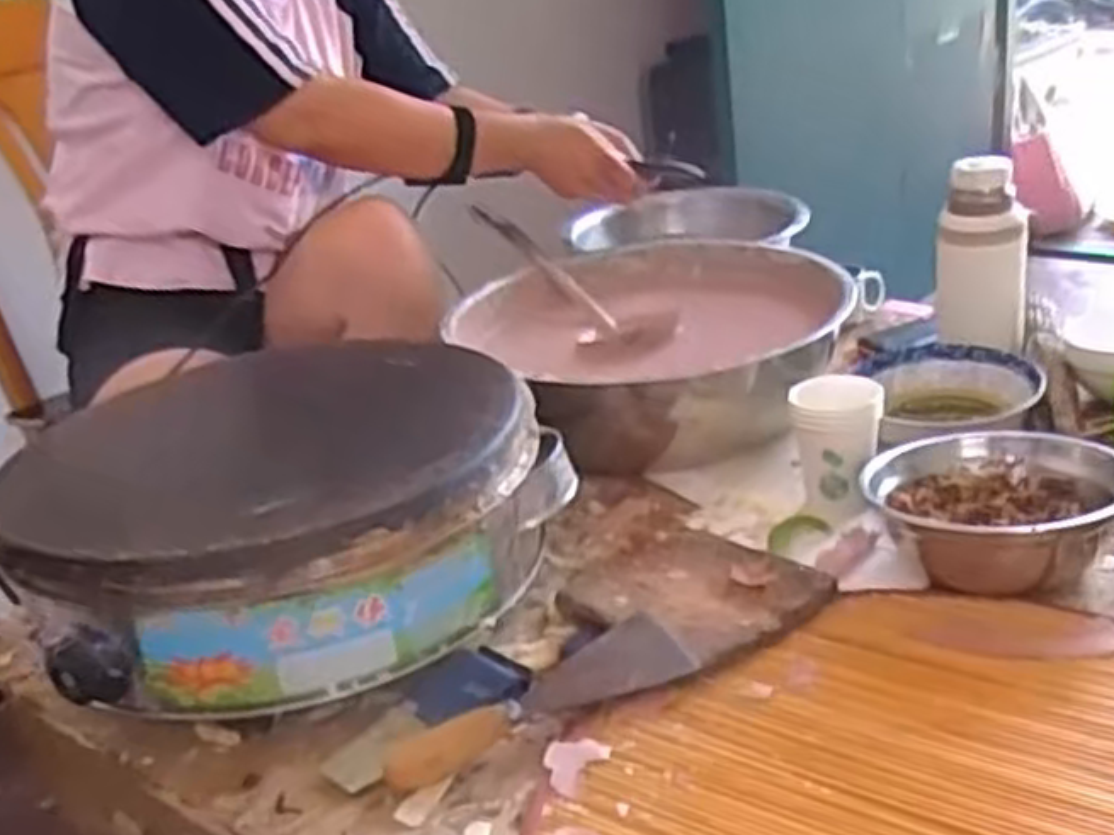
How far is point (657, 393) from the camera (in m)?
1.068
